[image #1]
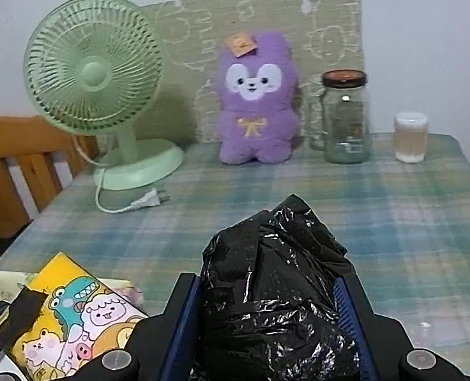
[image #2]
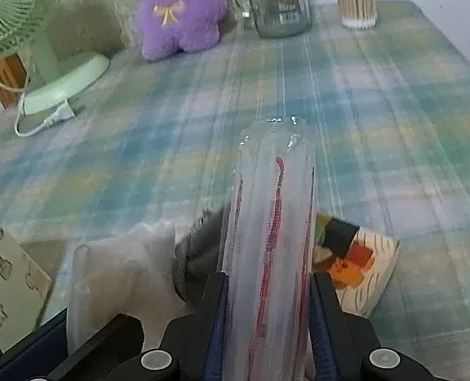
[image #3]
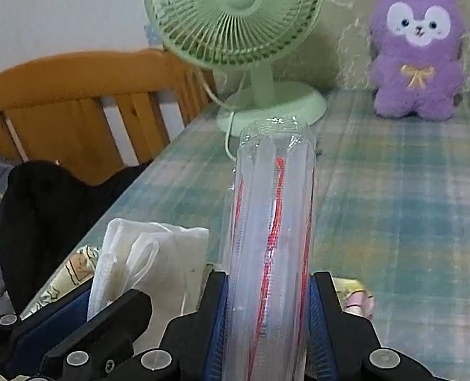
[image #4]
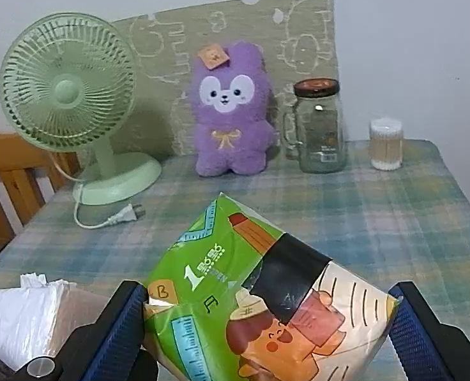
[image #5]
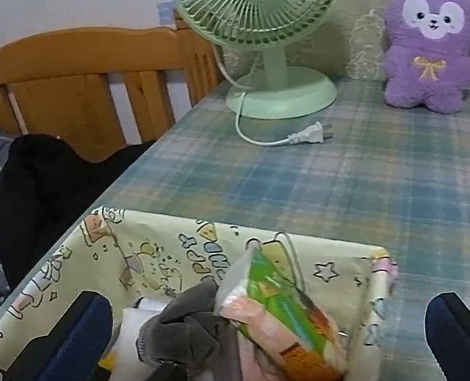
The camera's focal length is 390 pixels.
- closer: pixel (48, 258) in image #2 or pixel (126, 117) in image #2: pixel (48, 258) in image #2
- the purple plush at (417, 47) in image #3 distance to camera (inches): 18
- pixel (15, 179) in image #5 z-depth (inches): 30
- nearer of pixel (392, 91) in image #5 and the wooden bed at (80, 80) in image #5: pixel (392, 91) in image #5
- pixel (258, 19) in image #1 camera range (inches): 25
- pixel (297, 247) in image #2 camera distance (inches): 5
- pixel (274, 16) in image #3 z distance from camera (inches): 17
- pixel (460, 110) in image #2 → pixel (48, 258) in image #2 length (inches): 15
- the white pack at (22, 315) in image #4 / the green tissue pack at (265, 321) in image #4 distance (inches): 3
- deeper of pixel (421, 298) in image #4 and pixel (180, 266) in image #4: pixel (180, 266) in image #4
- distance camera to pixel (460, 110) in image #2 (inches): 12
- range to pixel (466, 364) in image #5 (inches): 3
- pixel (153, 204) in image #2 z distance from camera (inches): 12
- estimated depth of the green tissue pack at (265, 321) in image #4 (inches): 4
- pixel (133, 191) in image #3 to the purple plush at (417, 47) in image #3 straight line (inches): 17
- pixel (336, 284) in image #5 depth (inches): 9
